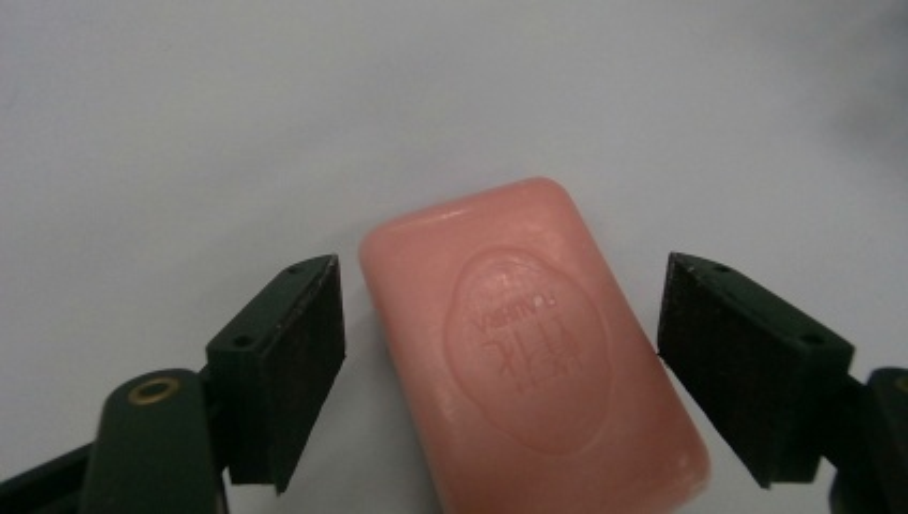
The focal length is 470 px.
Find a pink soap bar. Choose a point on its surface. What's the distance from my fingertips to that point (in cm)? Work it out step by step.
Where the fingertips would meet: pixel (493, 288), depth ≈ 11.4 cm
Pink soap bar: pixel (555, 429), depth ≈ 8.9 cm
Ahead = object depth − fingertip depth = 8.9 − 11.4 = -2.5 cm
Right of the fingertips ≈ 1.0 cm
Down from the fingertips ≈ 2.6 cm
Straight-line distance = √(ahead² + right² + down²) = √((-2.5)² + 1.0² + 2.6²) = 3.7 cm
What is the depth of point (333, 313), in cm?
9.0
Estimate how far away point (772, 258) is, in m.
0.137
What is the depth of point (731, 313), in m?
0.075
